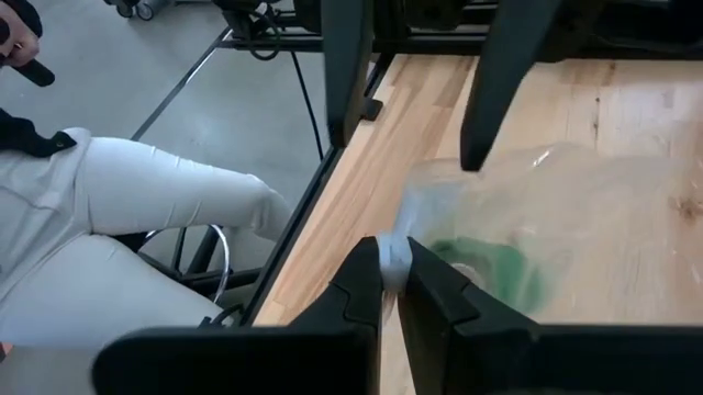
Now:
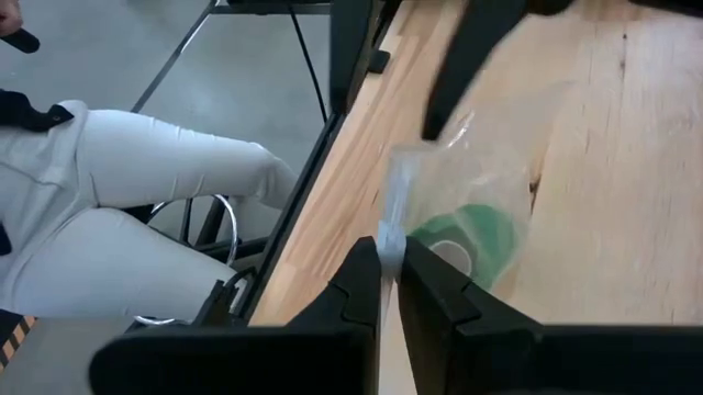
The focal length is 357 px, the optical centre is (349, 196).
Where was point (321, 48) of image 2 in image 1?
[322, 85]
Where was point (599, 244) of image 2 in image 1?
[573, 295]
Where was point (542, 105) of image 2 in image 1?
[522, 159]
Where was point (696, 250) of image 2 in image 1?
[663, 306]
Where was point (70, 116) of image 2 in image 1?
[73, 143]
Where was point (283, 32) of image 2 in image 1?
[287, 68]
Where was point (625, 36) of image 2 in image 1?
[598, 99]
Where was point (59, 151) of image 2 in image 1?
[59, 177]
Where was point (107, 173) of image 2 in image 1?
[103, 200]
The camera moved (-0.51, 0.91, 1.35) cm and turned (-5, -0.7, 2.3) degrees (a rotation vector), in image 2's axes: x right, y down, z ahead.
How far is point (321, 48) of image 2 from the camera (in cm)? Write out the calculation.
Match in image 1: (322, 85)
Lens distortion: small
Without the rotation = (322, 85) rotated by (5, 0.7, -2.3) degrees = (320, 51)
Disparity in y = 51 - 48 = 3 px, too small to triangulate
Estimated depth ~ 151.3 cm
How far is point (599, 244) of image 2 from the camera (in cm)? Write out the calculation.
Match in image 1: (573, 295)
Lens distortion: small
Without the rotation = (573, 295) rotated by (5, 0.7, -2.3) degrees = (578, 254)
Disparity in x = 578 - 599 = -21 px
Pixels from centre = 578 - 349 = 229 px
Depth = (focal length * move right - pixels from centre * move ahead) / disparity = (357 * (-0.51) - 229 * 1.35) / (-21) = (-182.07 - 309.15) / (-21) = -491.22 / (-21) = 23.4 cm
